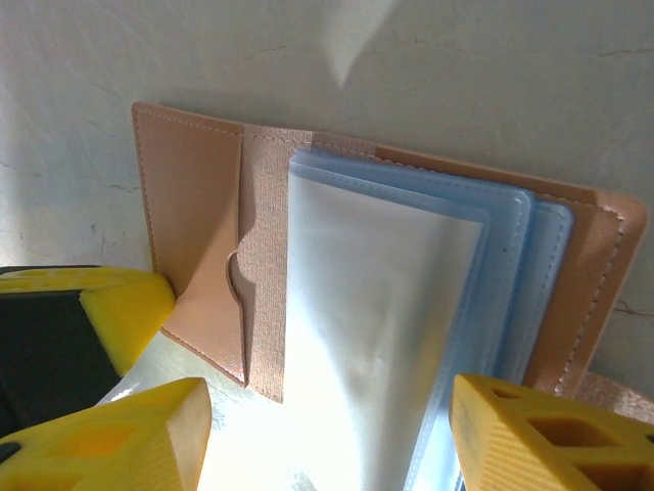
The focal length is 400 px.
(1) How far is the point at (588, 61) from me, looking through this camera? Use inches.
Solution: 3
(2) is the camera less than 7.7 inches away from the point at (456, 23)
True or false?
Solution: True
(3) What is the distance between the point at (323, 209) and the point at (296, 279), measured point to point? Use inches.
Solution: 1
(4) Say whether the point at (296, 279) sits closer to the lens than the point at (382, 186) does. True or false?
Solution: False
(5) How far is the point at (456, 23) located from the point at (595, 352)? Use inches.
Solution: 3
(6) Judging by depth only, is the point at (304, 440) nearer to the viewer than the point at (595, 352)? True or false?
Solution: False
